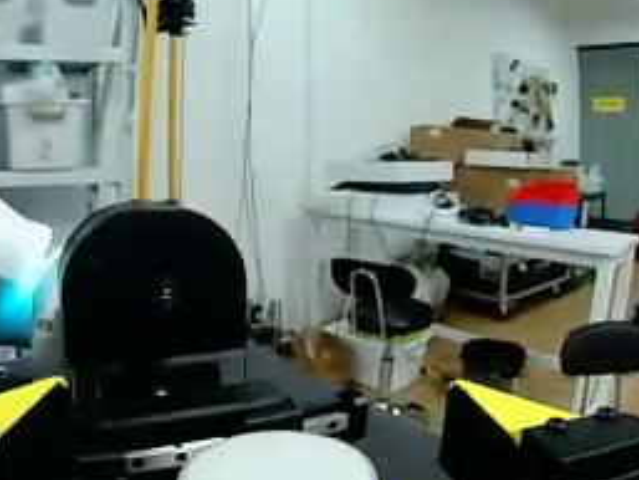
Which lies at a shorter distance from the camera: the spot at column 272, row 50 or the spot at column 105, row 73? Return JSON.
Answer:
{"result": "spot at column 105, row 73"}
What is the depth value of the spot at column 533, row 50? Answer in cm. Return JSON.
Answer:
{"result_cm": 440}
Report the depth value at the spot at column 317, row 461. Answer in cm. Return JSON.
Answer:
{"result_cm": 10}
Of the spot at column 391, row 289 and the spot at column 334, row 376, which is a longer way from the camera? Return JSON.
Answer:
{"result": "spot at column 334, row 376"}
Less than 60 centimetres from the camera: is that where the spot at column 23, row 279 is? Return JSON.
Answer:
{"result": true}
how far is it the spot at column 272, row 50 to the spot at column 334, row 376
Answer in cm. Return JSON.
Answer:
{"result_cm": 164}
